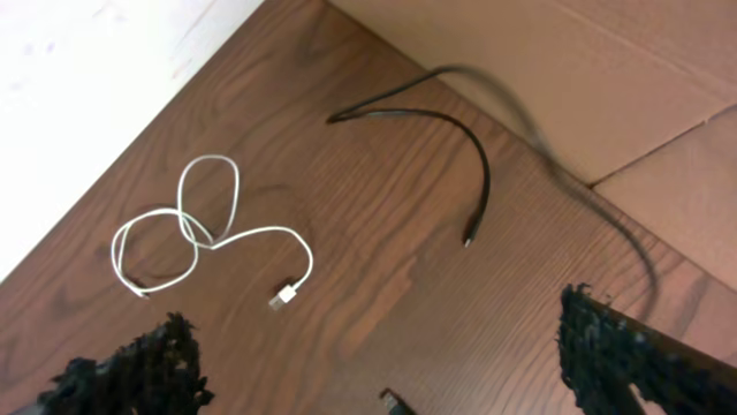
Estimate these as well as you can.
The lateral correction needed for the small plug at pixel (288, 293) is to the left.
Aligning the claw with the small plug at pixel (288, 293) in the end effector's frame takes 7.7 cm to the left and 16.1 cm down.
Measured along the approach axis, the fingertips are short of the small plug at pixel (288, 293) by 22.9 cm.
